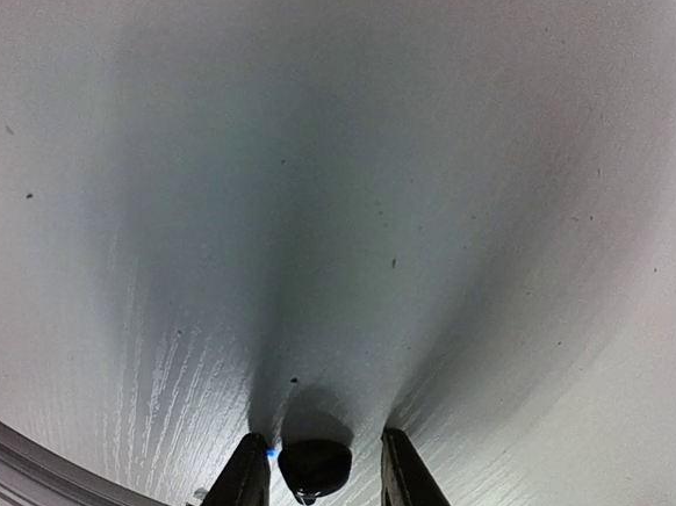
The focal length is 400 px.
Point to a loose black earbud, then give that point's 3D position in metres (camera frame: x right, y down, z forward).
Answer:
(314, 467), at (-0.006, 0.054, 0.090)

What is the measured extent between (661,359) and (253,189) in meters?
0.12

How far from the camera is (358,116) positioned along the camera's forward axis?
60 mm

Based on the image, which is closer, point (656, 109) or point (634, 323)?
point (656, 109)

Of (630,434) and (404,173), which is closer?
(404,173)

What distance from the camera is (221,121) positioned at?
61mm

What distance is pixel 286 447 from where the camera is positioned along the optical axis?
9.5 centimetres

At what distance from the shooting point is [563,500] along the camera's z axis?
116mm

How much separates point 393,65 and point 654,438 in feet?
0.49

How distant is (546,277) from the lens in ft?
0.24

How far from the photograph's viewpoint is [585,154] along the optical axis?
0.203 ft

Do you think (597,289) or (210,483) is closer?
(597,289)

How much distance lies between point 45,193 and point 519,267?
95 mm

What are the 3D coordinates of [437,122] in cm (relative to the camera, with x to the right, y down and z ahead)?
(1.6, -2.1, 6.1)

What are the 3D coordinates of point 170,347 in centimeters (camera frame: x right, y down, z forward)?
(-3.7, 2.1, 8.1)

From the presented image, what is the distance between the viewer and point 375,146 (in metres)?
0.06

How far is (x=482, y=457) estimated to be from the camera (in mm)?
99

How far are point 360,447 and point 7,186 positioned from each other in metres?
0.10
